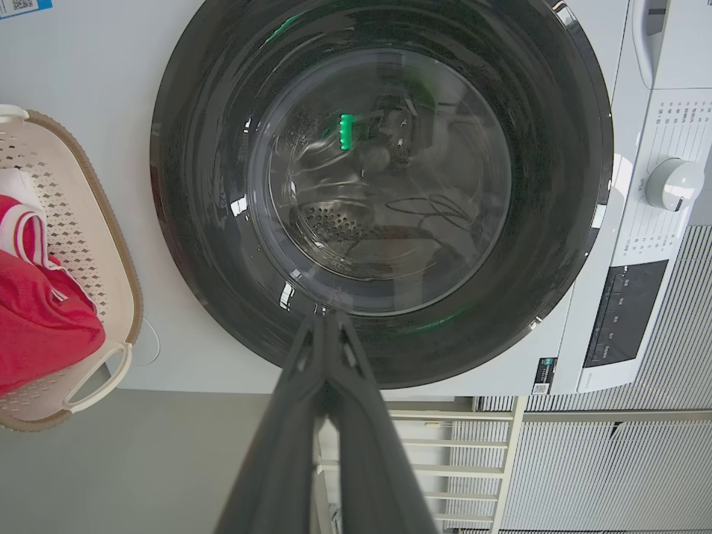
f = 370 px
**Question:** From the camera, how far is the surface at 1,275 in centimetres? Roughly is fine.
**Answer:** 28

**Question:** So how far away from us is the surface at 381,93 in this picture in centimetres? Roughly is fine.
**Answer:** 36

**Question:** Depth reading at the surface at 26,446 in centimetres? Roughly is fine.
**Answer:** 41

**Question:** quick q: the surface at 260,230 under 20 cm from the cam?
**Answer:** no

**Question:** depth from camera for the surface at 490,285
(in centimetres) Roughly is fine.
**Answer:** 40

